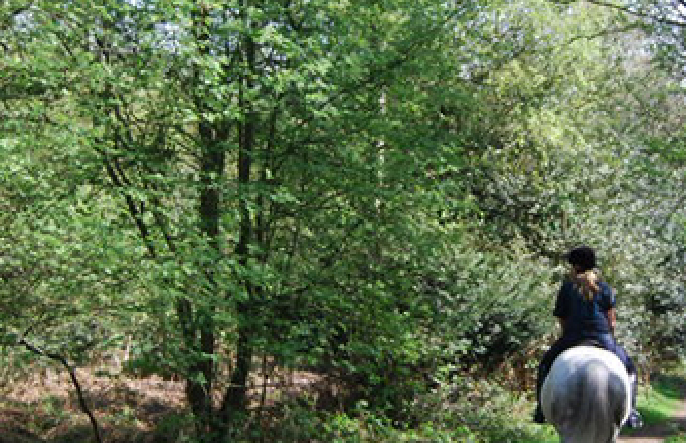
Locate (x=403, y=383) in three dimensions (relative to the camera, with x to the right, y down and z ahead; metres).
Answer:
(0.96, 2.55, 14.22)

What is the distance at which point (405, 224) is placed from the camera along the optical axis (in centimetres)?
1076

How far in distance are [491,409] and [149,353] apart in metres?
8.29

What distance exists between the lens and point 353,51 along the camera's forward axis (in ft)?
34.5

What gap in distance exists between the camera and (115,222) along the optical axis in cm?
963

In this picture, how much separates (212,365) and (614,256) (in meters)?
14.8

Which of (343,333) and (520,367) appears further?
(520,367)

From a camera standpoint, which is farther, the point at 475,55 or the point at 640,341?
the point at 640,341

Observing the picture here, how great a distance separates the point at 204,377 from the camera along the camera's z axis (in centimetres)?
1005

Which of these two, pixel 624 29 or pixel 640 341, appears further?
pixel 640 341

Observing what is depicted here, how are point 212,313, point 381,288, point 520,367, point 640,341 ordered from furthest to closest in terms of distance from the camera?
1. point 640,341
2. point 520,367
3. point 381,288
4. point 212,313

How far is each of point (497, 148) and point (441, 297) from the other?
6.57 m

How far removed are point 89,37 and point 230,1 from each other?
62.5 inches

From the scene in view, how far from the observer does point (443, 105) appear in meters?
12.3

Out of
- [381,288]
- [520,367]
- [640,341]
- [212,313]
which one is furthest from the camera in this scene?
[640,341]

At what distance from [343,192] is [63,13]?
368cm

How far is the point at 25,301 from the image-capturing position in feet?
30.9

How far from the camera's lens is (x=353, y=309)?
36.3ft

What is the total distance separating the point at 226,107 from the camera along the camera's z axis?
378 inches

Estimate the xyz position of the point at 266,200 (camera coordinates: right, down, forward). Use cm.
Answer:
(-91, -26, 1082)

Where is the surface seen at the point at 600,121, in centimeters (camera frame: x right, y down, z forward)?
(749, -290, 2587)

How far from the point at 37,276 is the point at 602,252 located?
54.9ft

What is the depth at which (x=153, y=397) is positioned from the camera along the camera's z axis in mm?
16725
